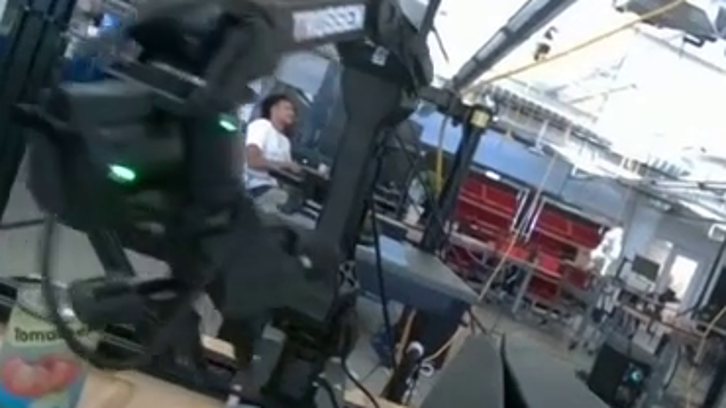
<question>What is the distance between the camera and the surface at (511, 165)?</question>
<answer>It's roughly 473.3 centimetres from the lens.</answer>
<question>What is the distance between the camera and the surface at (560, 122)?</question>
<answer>It's roughly 468.7 centimetres from the lens.</answer>
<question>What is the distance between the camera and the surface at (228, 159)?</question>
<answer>It's roughly 41.4 centimetres from the lens.</answer>
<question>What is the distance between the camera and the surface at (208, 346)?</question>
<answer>It's roughly 80.3 centimetres from the lens.</answer>
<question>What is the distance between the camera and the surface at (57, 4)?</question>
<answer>It's roughly 66.3 centimetres from the lens.</answer>
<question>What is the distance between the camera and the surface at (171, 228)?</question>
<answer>It's roughly 40.6 centimetres from the lens.</answer>
